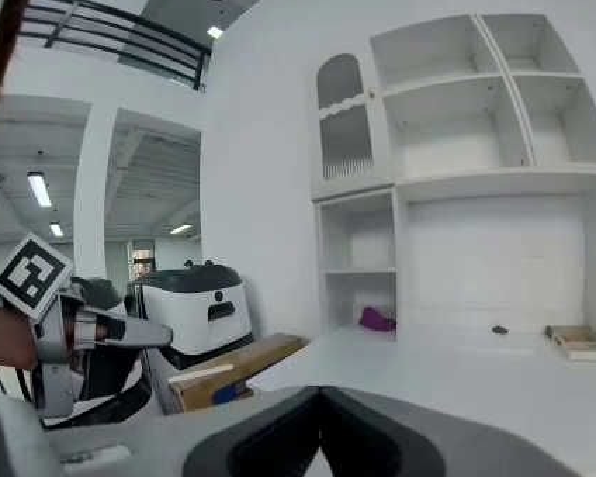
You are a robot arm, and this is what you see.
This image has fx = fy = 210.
The real-world distance between the spot at pixel [485, 311] and the spot at pixel [297, 329] is approximately 0.898 m.
The range from the camera to the spot at pixel [274, 349] is 0.841 m.
From the spot at pixel [191, 403] to the spot at pixel [312, 86] it is 1.229 m.
The spot at pixel [380, 276] is at a depth of 0.834 m.
